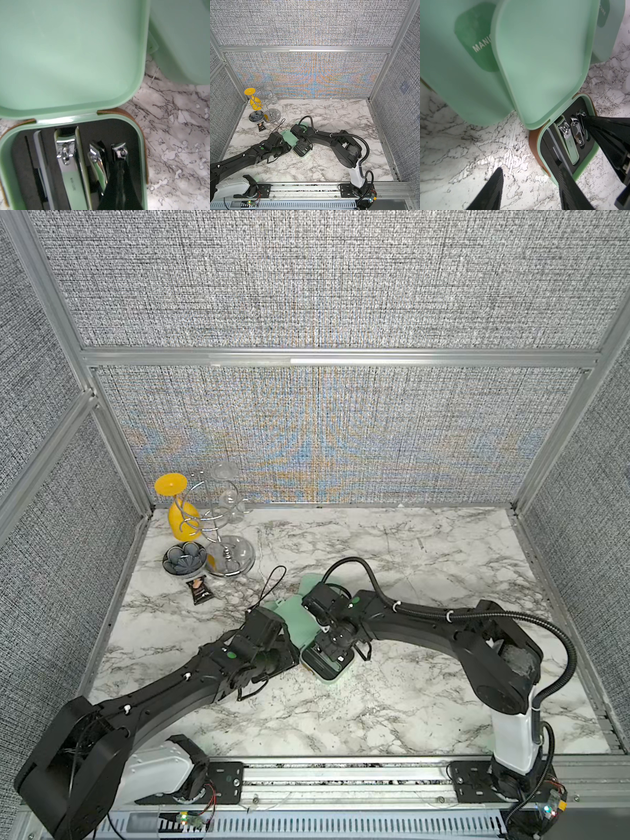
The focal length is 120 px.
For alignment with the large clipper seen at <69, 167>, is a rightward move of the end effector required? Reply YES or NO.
NO
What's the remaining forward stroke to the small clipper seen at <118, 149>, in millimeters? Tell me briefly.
Approx. 6 mm.
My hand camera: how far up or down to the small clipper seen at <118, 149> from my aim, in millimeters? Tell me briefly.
I'd say 14 mm up.
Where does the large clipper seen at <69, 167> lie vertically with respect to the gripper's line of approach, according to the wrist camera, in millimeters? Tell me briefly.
I'd say 3 mm up.
